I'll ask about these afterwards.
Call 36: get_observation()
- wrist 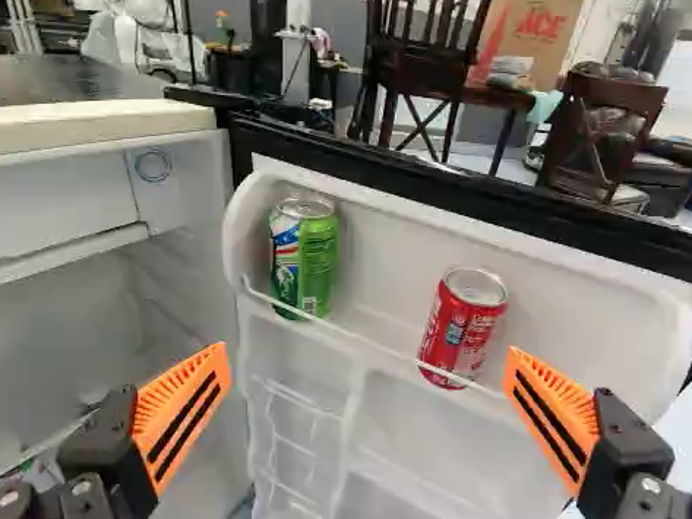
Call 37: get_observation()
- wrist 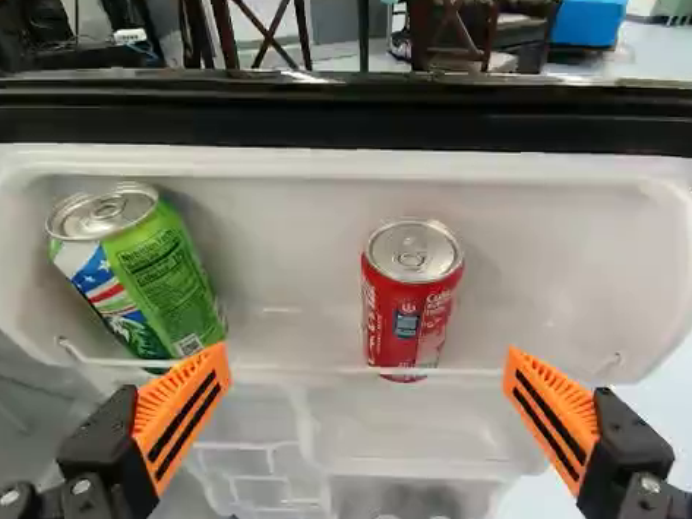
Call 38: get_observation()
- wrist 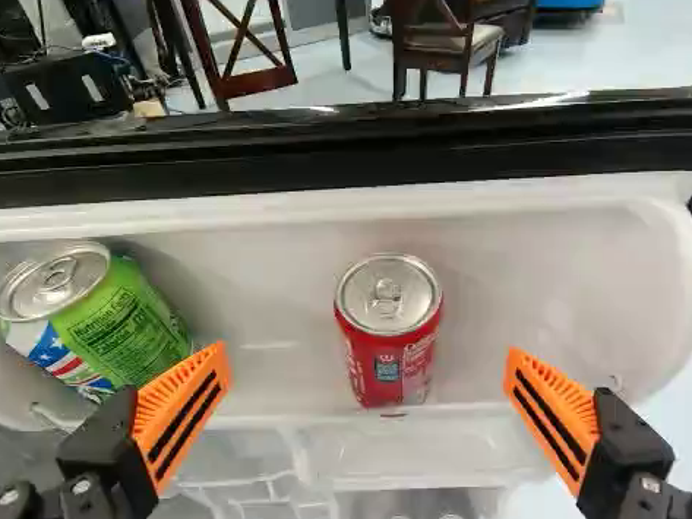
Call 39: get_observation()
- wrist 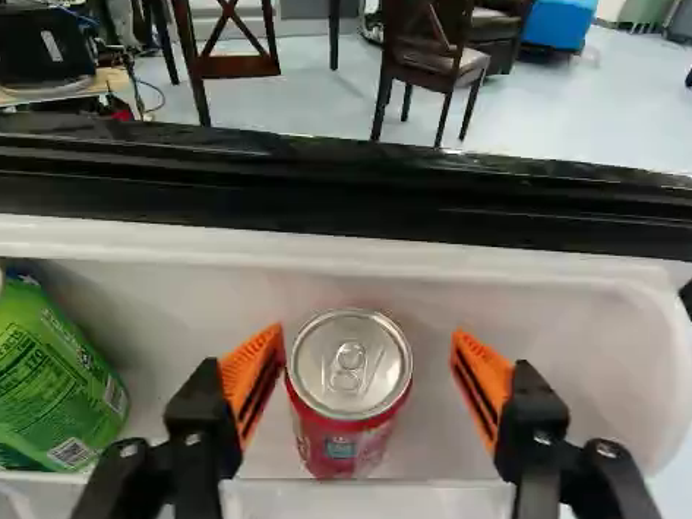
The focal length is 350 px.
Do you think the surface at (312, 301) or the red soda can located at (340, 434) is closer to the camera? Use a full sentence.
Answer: Between the surface at (312, 301) and the red soda can located at (340, 434), the one that comes first in depth is the red soda can located at (340, 434).
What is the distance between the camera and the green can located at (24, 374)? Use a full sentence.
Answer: The range from the camera to the green can located at (24, 374) is 15.0 centimeters.
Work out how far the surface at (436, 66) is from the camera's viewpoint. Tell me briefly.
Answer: The surface at (436, 66) is at a depth of 151.8 centimeters.
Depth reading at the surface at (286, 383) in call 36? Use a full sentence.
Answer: The depth at the surface at (286, 383) in call 36 is 43.0 centimeters.
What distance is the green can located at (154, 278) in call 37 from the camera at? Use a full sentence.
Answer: The green can located at (154, 278) in call 37 has a depth from the camera of 19.8 centimeters.
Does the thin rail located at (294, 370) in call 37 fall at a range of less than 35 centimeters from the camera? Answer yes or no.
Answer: Yes
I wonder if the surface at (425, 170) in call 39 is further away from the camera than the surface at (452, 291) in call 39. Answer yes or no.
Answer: No
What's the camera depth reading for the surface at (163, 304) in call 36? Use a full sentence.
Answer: In camera coordinates, the surface at (163, 304) in call 36 has a depth of 66.3 centimeters.
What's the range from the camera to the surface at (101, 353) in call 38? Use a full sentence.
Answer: As far as I can tell, the surface at (101, 353) in call 38 is 18.2 centimeters from the camera.
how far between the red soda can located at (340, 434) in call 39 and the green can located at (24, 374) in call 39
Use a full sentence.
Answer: Going straight from the red soda can located at (340, 434) in call 39 to the green can located at (24, 374) in call 39 covers 13.3 centimeters.
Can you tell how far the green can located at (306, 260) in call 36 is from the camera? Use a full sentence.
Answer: The picture puts the green can located at (306, 260) in call 36 at a depth of 32.1 centimeters.
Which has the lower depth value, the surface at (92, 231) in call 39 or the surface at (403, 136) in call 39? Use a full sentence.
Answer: Depth-wise, of the surface at (92, 231) in call 39 and the surface at (403, 136) in call 39, the nearer is the surface at (92, 231) in call 39.
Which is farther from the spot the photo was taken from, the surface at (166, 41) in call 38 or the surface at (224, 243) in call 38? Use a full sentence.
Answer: Of the surface at (166, 41) in call 38 and the surface at (224, 243) in call 38, the one sitting further away is the surface at (166, 41) in call 38.
